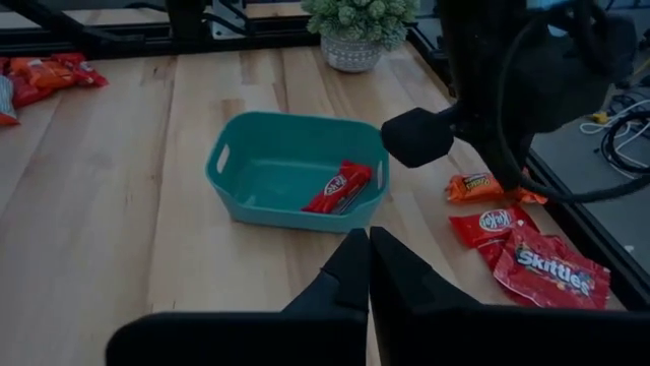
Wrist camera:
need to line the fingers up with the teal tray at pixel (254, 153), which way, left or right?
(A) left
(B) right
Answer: A
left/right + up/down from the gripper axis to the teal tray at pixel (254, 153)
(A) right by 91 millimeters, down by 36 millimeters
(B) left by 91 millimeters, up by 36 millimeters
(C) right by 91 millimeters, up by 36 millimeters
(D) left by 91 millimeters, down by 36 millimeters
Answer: D
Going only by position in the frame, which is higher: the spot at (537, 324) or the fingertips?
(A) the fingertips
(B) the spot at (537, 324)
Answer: A
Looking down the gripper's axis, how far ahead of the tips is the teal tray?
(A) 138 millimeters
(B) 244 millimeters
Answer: B
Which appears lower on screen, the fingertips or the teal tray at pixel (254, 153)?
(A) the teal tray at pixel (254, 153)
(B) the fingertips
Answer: B
